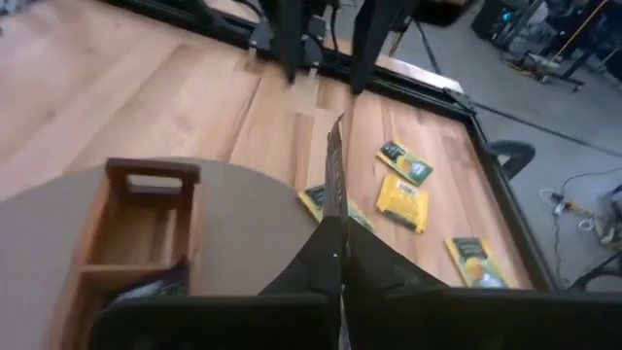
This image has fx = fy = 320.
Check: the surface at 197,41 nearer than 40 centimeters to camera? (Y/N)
N
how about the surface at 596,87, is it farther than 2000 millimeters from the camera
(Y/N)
Y
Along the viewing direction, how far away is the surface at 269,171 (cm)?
37.0 centimeters
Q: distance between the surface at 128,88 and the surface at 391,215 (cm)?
35.9 centimeters
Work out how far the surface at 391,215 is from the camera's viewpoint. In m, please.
0.381 meters
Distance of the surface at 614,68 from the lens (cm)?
442.2 centimeters
